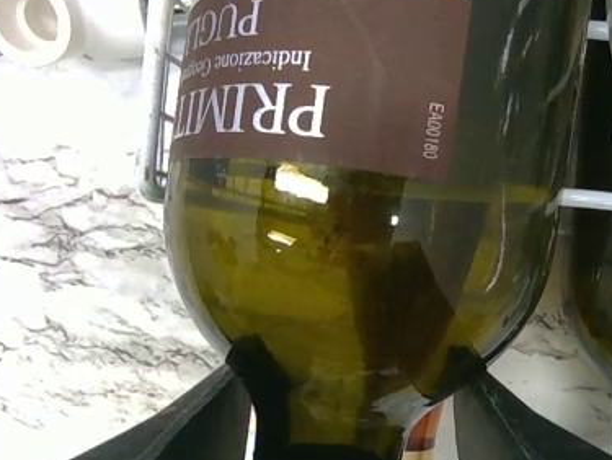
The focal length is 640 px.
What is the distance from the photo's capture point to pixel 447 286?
9.7 cm

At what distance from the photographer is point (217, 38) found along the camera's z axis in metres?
0.102

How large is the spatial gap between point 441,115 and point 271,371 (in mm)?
50

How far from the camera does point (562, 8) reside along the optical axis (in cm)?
10.4

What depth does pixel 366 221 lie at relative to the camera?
3.65 inches

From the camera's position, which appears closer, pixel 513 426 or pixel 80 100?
pixel 513 426

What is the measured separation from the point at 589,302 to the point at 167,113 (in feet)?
0.474

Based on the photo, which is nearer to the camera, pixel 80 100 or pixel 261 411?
pixel 261 411

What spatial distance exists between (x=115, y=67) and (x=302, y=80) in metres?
0.235

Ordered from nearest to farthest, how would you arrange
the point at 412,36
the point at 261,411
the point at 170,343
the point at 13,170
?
the point at 412,36
the point at 261,411
the point at 170,343
the point at 13,170

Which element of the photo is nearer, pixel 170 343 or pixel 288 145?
pixel 288 145

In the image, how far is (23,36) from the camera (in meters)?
0.266

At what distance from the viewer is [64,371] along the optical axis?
304mm

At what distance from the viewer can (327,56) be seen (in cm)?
9.1

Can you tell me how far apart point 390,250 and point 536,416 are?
0.125ft

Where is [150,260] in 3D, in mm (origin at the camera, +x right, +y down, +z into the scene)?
(-69, 14, 296)

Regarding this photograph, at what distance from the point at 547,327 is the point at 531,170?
170 millimetres

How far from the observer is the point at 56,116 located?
312mm

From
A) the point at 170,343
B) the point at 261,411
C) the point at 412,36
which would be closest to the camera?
the point at 412,36

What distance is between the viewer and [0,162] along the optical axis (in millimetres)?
318

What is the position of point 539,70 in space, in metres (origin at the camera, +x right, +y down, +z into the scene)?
(0.037, -0.025, 0.101)

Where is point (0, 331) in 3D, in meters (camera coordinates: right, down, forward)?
(-0.143, 0.049, 0.313)

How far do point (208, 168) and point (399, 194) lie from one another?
0.030 m
